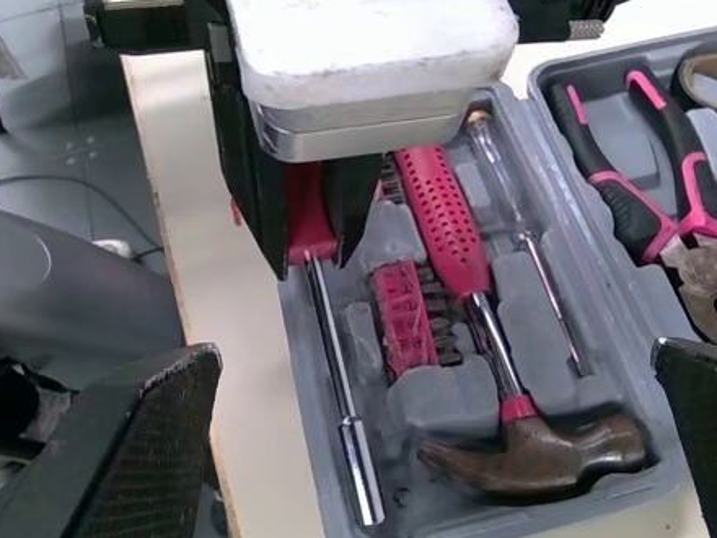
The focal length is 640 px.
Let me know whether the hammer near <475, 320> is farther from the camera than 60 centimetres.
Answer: no
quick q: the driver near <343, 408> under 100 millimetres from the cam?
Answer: no
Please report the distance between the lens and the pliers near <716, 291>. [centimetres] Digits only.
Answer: 23.3
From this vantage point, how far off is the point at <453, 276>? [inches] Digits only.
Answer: 9.7
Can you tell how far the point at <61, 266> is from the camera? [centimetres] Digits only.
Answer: 38.9
